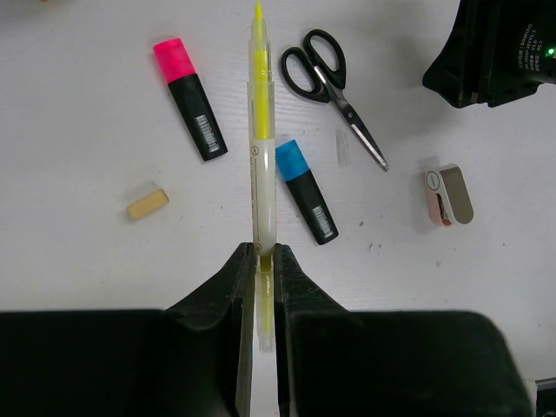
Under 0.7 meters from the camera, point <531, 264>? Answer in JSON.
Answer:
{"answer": true}
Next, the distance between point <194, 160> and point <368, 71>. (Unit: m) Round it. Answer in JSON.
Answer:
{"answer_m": 0.20}
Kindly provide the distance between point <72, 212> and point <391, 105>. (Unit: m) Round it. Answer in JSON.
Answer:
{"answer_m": 0.32}
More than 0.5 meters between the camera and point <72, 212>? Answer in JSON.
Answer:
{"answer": false}
